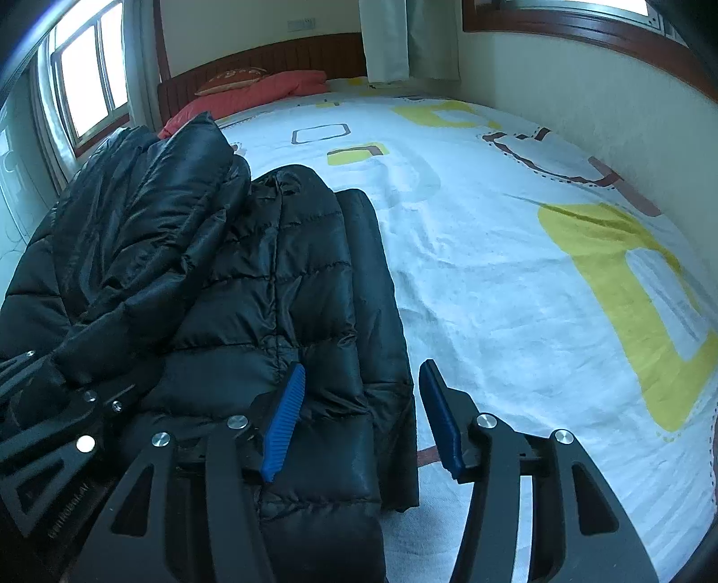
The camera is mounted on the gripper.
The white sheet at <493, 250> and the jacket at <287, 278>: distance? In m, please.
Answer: 0.15
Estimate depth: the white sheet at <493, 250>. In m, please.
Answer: 0.19
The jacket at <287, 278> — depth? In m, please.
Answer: 0.15
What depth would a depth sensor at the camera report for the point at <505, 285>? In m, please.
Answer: 0.17
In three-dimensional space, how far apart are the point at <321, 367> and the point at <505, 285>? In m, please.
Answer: 0.13
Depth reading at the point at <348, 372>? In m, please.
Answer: 0.12
